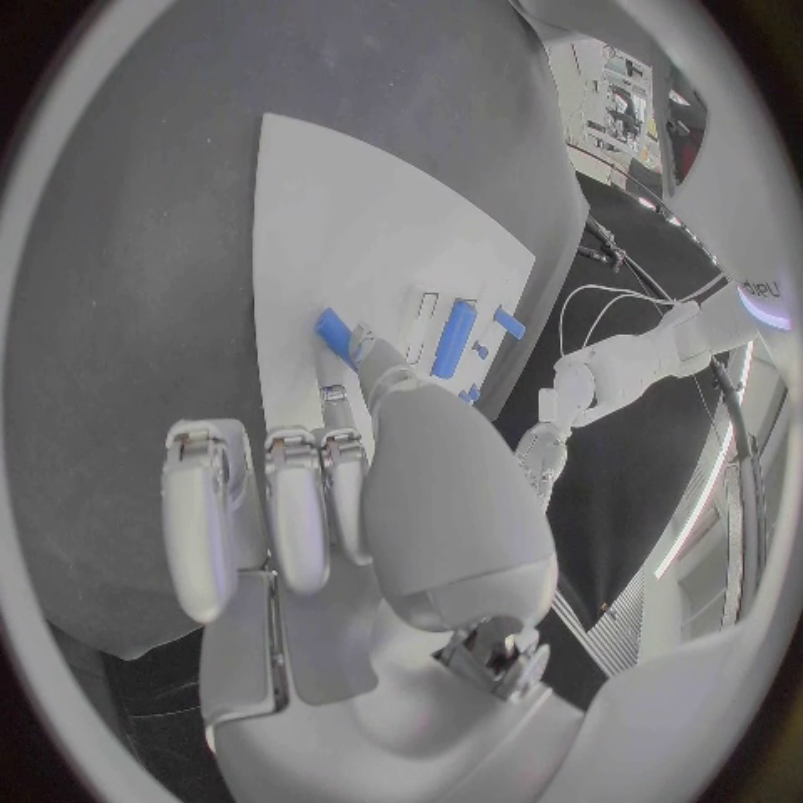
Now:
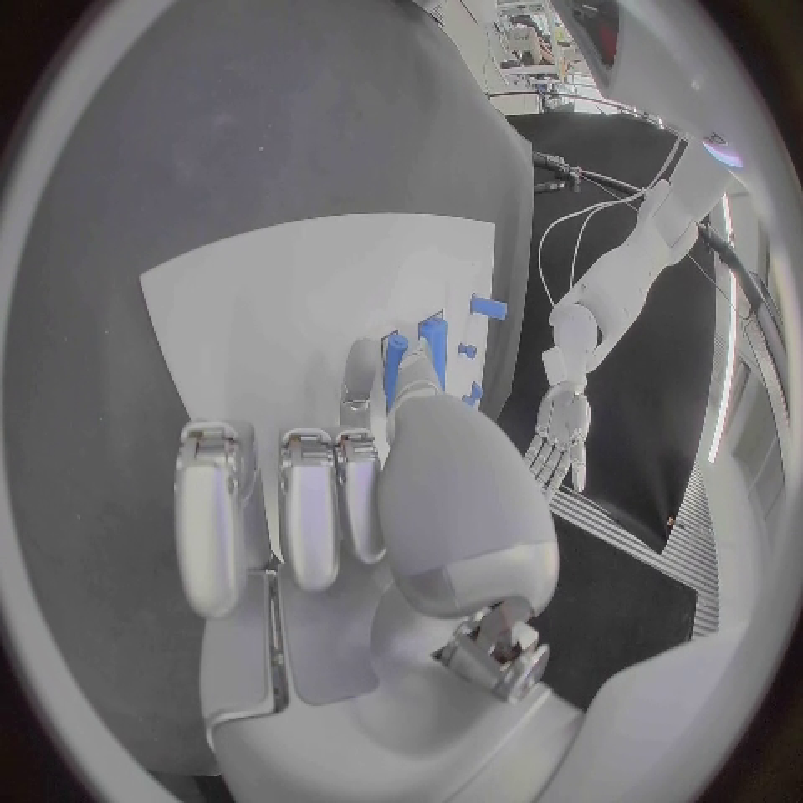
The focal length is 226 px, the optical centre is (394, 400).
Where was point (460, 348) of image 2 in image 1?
[475, 345]
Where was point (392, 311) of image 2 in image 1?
[437, 278]
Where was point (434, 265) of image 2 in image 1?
[480, 260]
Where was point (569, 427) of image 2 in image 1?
[544, 464]
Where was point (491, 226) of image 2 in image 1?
[532, 257]
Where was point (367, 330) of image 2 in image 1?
[415, 280]
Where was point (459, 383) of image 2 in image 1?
[464, 376]
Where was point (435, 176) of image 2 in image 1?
[505, 188]
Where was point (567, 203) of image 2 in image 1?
[604, 276]
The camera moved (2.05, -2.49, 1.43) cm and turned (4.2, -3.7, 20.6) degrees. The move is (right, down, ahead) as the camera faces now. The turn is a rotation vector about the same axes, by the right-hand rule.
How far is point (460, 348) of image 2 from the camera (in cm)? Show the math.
Same point in image 1: (475, 345)
Lens distortion: too large to triangulate
Depth: about 27.1 cm
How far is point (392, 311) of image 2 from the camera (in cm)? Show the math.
Same point in image 1: (437, 278)
Lens distortion: too large to triangulate
Depth: about 16.8 cm
